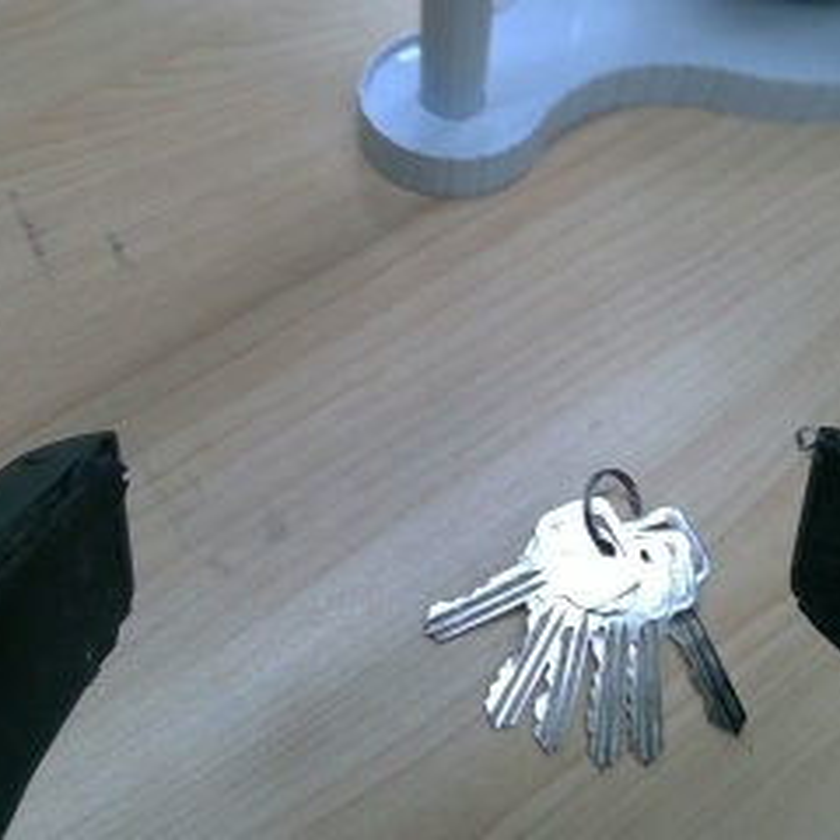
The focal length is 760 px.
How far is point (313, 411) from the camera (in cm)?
20.1
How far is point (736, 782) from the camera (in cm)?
16.2
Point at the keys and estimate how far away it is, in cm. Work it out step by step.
Position in the image: (589, 614)
Opposite edges: (494, 729), (709, 572)
Size in the image = √((709 - 494)² + (729 - 572)²) = 266 px
True size ≈ 6.3 cm
Depth = focal length × true size / size in the image = 760 × 6.3 / 266 = 18.0 cm
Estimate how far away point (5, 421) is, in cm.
20.0
